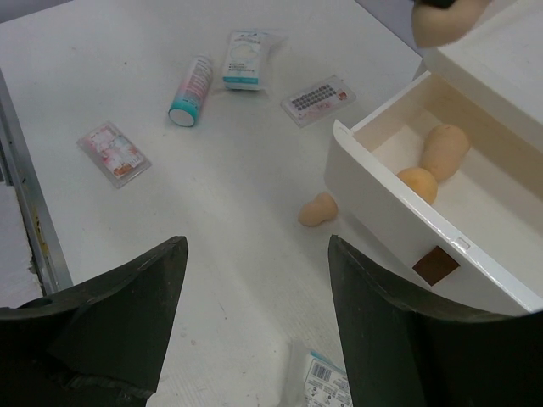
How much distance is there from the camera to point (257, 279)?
44.0cm

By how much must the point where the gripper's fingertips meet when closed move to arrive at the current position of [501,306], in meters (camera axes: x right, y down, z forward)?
(0.160, 0.049, 0.070)

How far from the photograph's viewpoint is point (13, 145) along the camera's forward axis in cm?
54.8

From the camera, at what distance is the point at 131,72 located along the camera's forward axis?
614 millimetres

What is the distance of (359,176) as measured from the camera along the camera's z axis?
10.60 inches

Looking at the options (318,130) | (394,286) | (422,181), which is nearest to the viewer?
(394,286)

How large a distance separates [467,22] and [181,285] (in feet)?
0.638

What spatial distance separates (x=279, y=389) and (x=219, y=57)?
0.568 metres

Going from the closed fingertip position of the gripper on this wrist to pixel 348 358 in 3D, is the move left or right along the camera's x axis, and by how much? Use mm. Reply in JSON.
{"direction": "right", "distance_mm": 33}

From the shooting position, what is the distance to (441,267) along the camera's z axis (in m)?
0.243

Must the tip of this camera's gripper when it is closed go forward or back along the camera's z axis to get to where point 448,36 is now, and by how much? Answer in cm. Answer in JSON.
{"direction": "forward", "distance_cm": 2.6}

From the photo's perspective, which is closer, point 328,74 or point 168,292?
point 168,292

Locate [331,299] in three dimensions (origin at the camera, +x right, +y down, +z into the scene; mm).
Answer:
(77, 117, 427)

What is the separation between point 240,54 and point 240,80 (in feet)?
0.170

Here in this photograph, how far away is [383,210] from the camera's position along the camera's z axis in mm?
270

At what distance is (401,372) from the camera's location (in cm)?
7.0

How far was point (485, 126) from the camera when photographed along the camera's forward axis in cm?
29.8

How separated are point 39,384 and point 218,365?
36.7 centimetres

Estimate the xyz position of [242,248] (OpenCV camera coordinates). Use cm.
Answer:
(-4.1, 5.4, 45.9)

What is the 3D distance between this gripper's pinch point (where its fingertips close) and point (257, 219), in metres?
0.330

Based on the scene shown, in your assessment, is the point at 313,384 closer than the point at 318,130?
Yes

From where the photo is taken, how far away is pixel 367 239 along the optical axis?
466mm

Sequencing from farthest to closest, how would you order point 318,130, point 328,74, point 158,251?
1. point 328,74
2. point 318,130
3. point 158,251

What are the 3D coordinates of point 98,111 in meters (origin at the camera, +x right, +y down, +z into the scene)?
(-0.300, -0.168, 0.572)

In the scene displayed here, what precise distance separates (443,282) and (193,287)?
0.299 metres
